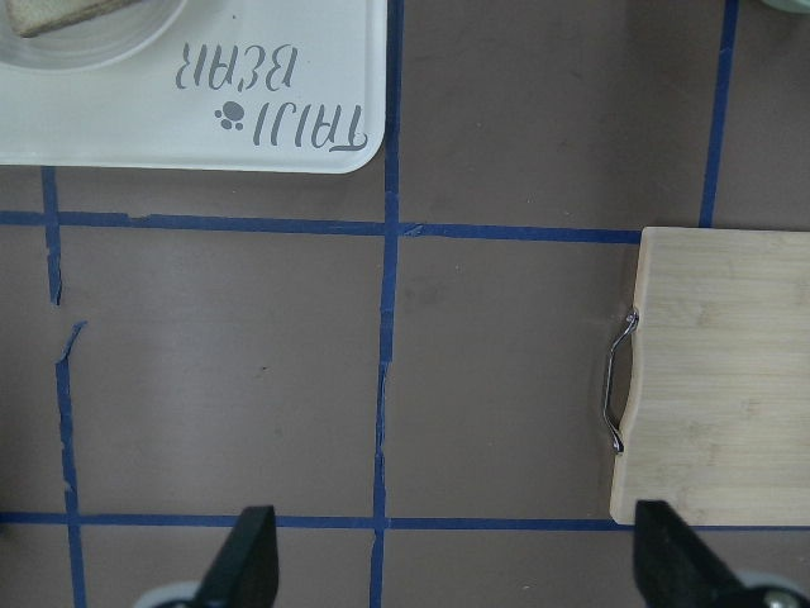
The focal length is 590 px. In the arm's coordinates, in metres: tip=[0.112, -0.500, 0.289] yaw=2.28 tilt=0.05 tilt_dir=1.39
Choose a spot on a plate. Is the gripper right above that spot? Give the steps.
Plate: pixel (108, 38)
Spot straight below the gripper: (411, 328)
Offset right in the image ≈ -0.206 m
Offset up in the image ≈ 0.208 m
Image right, in the arm's axes = (cos(yaw), sin(yaw)) = (cos(2.28), sin(2.28)) = (-0.651, 0.759)
Image up, in the arm's axes = (-sin(yaw), cos(yaw)) = (-0.759, -0.651)
Move = offset right × image right + offset up × image up = -0.206 × (-0.651, 0.759) + 0.208 × (-0.759, -0.651) = (-0.024, -0.292) m
Goal = tip + move = (0.112, -0.500) + (-0.024, -0.292) = (0.088, -0.792) m
Length of the move = √((-0.024)² + (-0.292)²) = 0.293 m
Lined up (within 0.02 m)? 0.293 ≥ 0.02, so no
